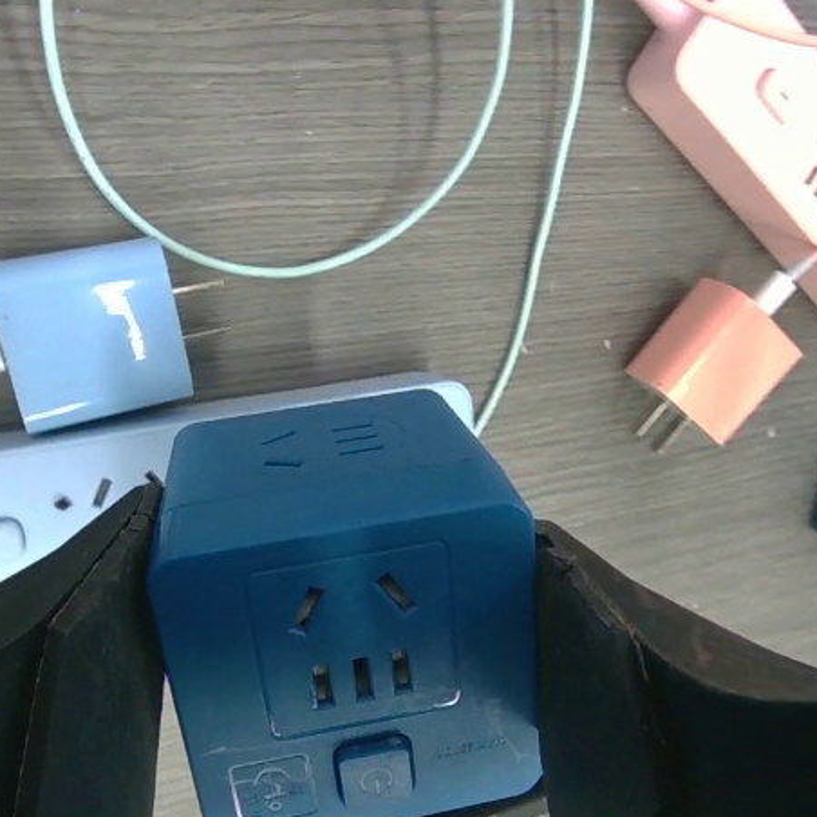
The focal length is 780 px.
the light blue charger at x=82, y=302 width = 4.1 centimetres.
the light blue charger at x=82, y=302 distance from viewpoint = 18.5 centimetres.
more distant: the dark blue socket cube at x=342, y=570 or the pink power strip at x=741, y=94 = The pink power strip.
